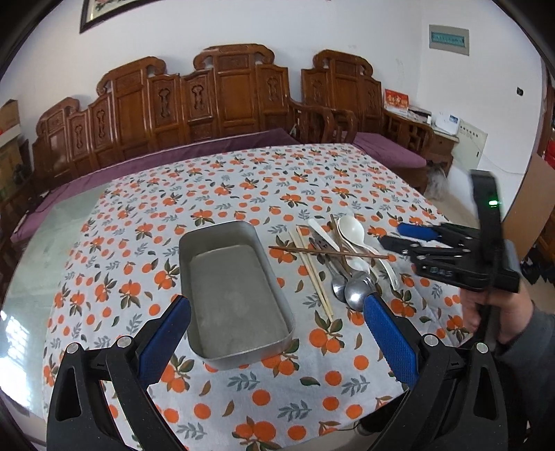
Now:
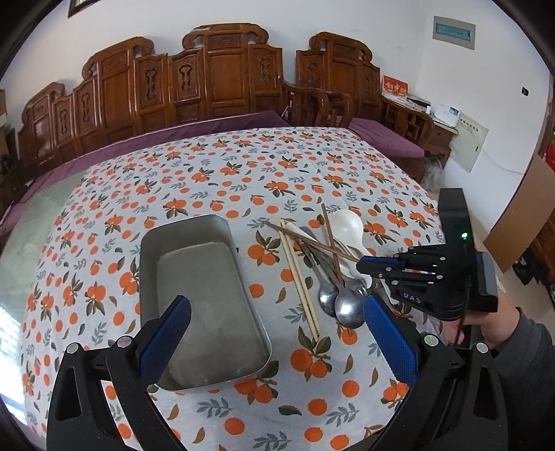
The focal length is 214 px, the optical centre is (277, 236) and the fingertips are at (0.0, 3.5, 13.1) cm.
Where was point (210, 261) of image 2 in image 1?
[236, 260]
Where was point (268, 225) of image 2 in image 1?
[286, 230]
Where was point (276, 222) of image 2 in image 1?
[293, 228]
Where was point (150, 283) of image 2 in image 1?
[187, 279]
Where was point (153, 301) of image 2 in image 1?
[188, 293]
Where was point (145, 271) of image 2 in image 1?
[183, 268]
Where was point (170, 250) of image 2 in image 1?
[202, 252]
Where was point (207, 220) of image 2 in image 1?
[235, 225]
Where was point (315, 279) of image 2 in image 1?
[327, 273]
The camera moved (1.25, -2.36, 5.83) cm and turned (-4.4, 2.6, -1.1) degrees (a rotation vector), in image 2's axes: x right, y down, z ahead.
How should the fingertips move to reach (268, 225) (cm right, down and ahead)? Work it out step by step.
In image 1: (286, 230)
Lens distortion: small
Corrected for the turn = (286, 230) rotated by (4.4, -2.6, 1.1) degrees = (277, 214)
Parallax in y = 214 − 225 = -11 px
Pixels from centre = 214 − 236 = -22 px
Depth = (focal length × move down − pixels from centre × move ahead) / parallax = (214 × (-2.36) − (-22) × 5.83) / (-11) = (-505.04 − (-128.26)) / (-11) = -376.78 / (-11) = 34.3 cm
Right of the camera = (x − centre x) × depth / focal length = (268 − 277) × 34.3 / 214 = -1.4 cm
Down from the camera = (y − centre y) × depth / focal length = (225 − 236) × 34.3 / 214 = -1.8 cm
Offset = (right, down, depth) − fingertips = (-1.4, -1.8, 34.3) − (0.0, 3.5, 13.1) = (-1.4, -5.3, 21.2) cm
Between the fingers? no
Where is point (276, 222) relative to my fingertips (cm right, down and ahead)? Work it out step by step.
In image 1: (293, 228)
Lens distortion: small
Corrected for the turn = (293, 228) rotated by (4.4, -2.6, 1.1) degrees = (284, 212)
Parallax in y = 212 − 222 = -10 px
Pixels from centre = 212 − 236 = -24 px
Depth = (focal length × move down − pixels from centre × move ahead) / parallax = (214 × (-2.36) − (-24) × 5.83) / (-10) = (-505.04 − (-139.92)) / (-10) = -365.12 / (-10) = 36.5 cm
Right of the camera ≈ 0.0 cm
Down from the camera ≈ -2.4 cm
Offset = (right, down, depth) − fingertips = (0.0, -2.4, 36.5) − (0.0, 3.5, 13.1) = (0.0, -5.9, 23.4) cm
Between the fingers? no
